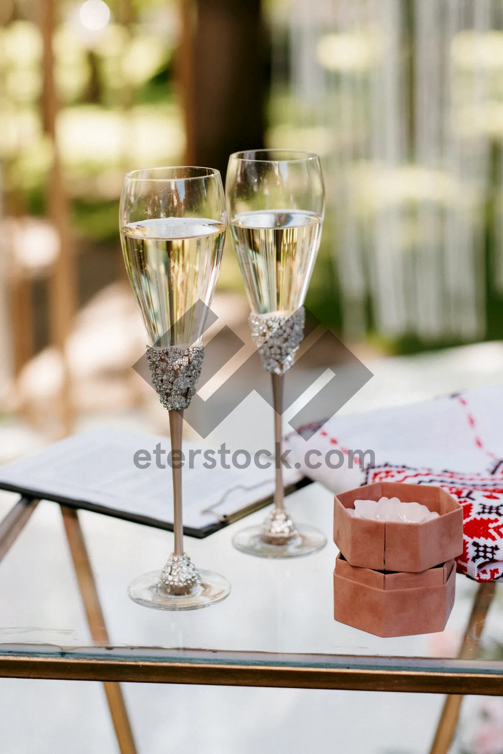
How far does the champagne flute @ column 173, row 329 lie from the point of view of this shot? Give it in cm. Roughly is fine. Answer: ~78 cm
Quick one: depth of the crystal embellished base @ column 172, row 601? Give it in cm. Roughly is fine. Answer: ~83 cm
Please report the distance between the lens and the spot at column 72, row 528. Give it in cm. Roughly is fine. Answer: ~95 cm
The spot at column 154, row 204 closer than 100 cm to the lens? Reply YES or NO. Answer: YES
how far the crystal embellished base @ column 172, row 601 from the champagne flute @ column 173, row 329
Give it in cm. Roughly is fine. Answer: ~17 cm
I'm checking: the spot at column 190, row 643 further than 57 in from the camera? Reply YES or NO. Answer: NO
